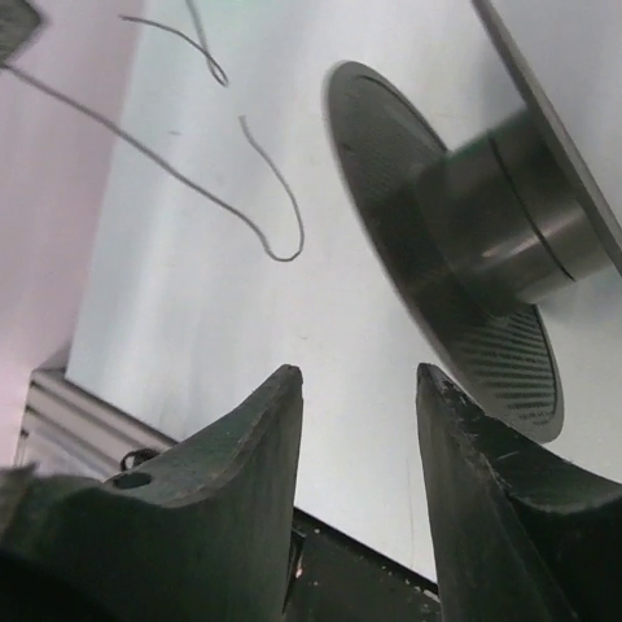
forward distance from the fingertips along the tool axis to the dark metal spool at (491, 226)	8 centimeters
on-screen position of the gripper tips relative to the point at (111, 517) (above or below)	above
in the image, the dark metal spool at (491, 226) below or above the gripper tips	above
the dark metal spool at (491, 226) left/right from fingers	right 5 centimeters
